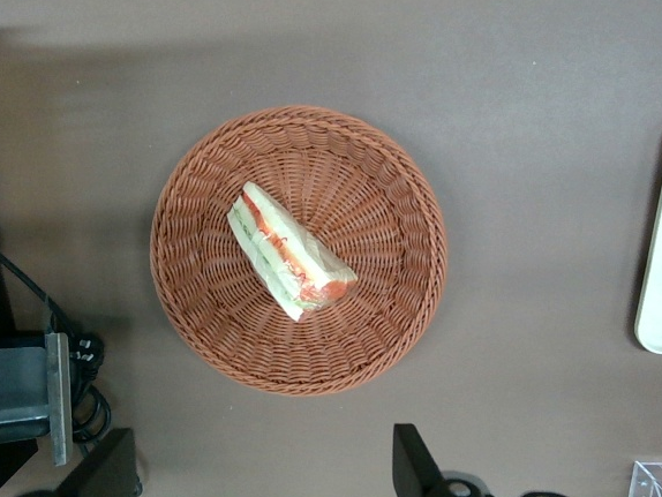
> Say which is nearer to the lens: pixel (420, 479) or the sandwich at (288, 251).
pixel (420, 479)
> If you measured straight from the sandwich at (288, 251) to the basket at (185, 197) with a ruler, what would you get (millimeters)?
131 mm
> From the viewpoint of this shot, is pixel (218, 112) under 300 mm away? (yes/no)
no
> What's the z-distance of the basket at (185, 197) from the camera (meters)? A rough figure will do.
0.45 m
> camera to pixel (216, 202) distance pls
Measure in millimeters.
476 mm
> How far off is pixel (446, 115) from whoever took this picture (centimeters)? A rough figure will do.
47 cm
